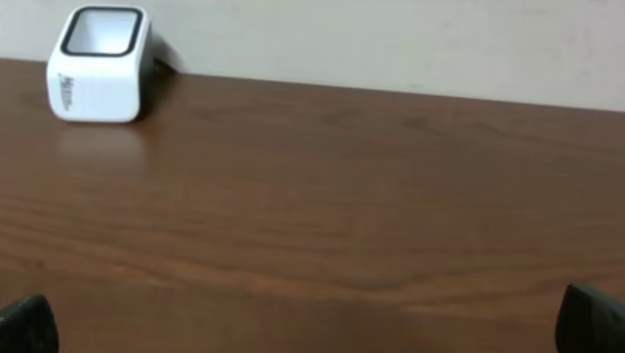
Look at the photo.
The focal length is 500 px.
[request] Estimate the distance from the camera to the spot at column 459, row 147. (in mm) Number only.
[reply] 491
[request] Check: the spot at column 145, row 332 nearer than 100mm to camera? (yes/no)
[reply] no
[request] How far back from the lens is the spot at column 214, row 70? (in mm) Number only.
[reply] 590
[request] Estimate how far from the lens the spot at column 594, row 59 is. (in mm) Number only.
[reply] 547
[request] What's the depth of the spot at column 431, row 77 in this frame? (in mm) Number only.
[reply] 573
[request] What's the distance from my viewpoint to the spot at column 30, row 40? (in mm) Number only.
[reply] 587
[request] how far away is the spot at column 388, row 67 from the camera in this shot
(in mm) Number only.
[reply] 570
